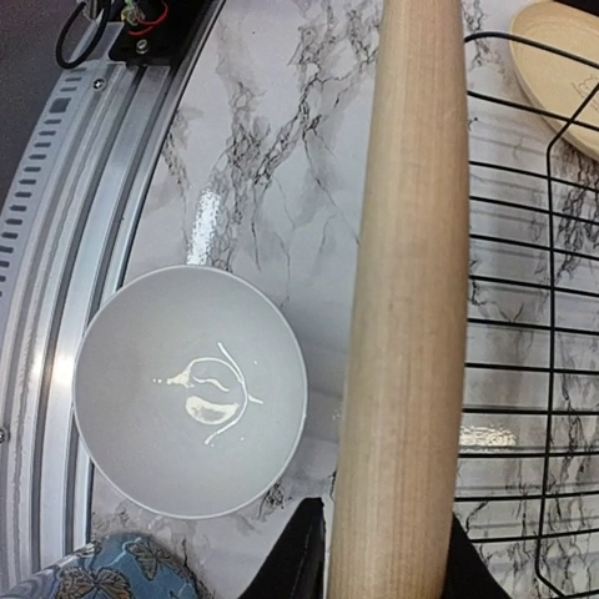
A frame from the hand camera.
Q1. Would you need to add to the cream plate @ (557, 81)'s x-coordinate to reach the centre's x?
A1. no

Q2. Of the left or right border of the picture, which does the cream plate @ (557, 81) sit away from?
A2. left

